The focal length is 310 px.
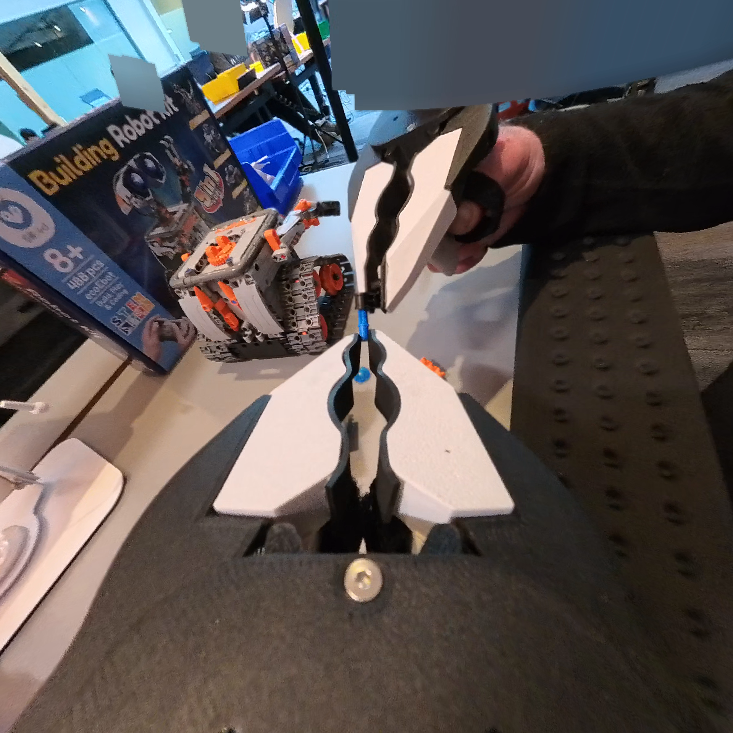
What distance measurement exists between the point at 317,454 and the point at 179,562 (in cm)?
3.2

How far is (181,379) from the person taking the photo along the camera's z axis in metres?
0.38

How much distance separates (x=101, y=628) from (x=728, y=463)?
0.900 feet

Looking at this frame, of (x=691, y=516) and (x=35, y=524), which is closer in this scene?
(x=691, y=516)

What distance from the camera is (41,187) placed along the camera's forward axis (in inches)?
10.83

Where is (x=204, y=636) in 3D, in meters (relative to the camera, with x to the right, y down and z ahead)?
(-0.023, 0.038, 0.043)

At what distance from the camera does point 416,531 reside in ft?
0.24

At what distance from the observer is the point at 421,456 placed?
75 mm

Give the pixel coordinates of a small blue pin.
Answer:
(362, 325)

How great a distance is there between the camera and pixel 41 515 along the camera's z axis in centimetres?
31.5

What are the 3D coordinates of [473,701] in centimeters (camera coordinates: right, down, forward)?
(1.3, 4.1, 3.8)

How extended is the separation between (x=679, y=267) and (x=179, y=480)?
1.58 metres

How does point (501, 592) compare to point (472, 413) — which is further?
point (472, 413)

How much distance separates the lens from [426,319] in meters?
0.31

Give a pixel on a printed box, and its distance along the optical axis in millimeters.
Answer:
[99,222], 316 millimeters

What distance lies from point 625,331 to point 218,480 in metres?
0.26

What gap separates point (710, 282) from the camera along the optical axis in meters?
1.02

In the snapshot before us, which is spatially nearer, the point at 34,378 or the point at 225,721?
the point at 225,721

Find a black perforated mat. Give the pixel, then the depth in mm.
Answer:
(603, 356), 205 mm

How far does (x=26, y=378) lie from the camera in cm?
109.4
